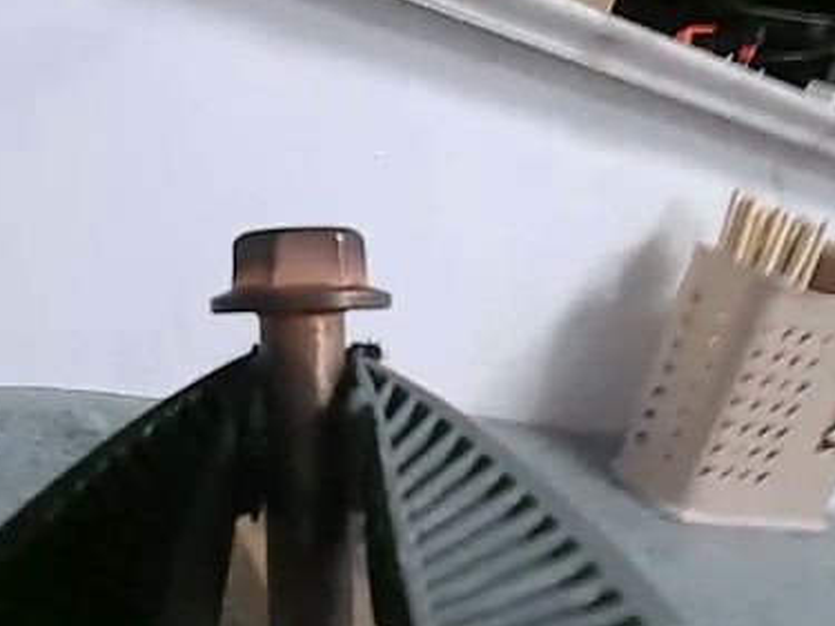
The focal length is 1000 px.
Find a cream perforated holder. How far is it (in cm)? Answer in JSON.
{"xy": [775, 357], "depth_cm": 57.3}
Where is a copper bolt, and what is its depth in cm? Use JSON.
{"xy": [297, 277], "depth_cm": 11.3}
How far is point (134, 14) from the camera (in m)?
0.476
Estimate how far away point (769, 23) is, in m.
0.655
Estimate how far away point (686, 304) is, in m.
0.608
